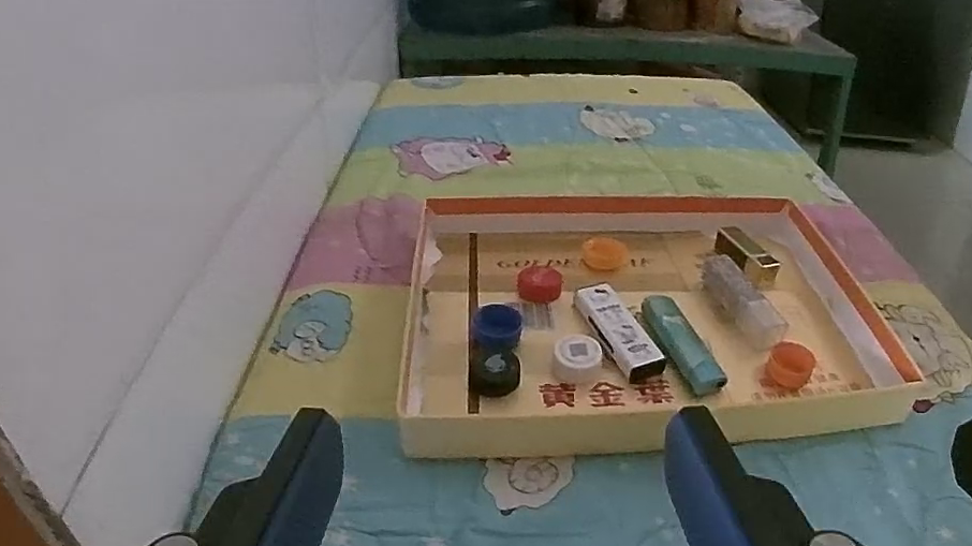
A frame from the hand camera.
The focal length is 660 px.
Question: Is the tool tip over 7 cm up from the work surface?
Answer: yes

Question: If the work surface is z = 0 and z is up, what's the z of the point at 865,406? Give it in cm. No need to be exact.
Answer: about 2 cm

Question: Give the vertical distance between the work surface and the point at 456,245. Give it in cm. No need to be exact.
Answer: about 0 cm

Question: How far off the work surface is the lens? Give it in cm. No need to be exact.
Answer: about 27 cm

